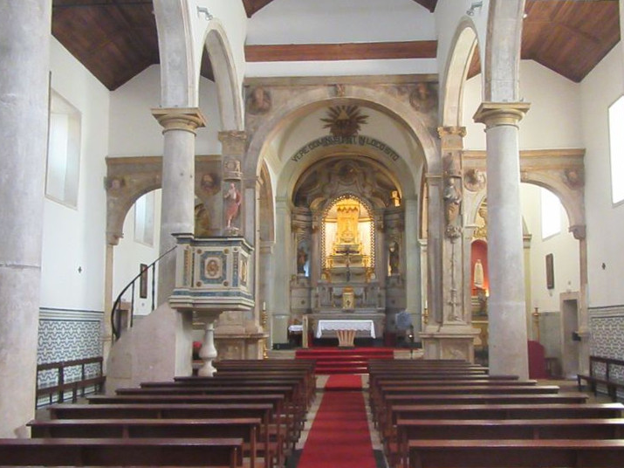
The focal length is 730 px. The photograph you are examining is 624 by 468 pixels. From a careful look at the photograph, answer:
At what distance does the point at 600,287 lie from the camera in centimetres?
1418

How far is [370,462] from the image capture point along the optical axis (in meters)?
6.48

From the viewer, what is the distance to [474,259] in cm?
2142

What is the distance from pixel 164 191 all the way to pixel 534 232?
11683mm

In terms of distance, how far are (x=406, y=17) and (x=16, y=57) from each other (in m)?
11.5

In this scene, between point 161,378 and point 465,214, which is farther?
point 465,214

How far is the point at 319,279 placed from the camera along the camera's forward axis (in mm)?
22879

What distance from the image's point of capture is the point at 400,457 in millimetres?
4792

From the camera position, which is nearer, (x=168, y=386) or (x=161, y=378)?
(x=168, y=386)

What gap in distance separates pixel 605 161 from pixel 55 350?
10688 mm

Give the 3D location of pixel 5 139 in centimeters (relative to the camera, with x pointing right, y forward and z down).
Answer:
(-214, 518, -66)

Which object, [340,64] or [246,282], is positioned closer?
[246,282]

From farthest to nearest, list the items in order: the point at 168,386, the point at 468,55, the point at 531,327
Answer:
the point at 531,327, the point at 468,55, the point at 168,386

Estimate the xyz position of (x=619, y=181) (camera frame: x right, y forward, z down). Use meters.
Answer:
(5.74, 13.45, -0.99)

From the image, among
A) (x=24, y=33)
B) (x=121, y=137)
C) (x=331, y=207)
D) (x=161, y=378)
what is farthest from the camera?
(x=331, y=207)

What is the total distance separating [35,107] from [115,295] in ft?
35.5

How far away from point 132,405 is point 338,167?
1823 cm

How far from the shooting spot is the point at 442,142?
14586 mm

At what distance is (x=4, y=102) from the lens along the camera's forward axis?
5.23m

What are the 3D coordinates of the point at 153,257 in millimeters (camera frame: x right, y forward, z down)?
(-3933, 18234, 574)

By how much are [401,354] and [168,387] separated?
11.2 metres

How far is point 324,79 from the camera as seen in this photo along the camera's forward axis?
15.1 m

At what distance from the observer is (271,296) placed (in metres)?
20.7
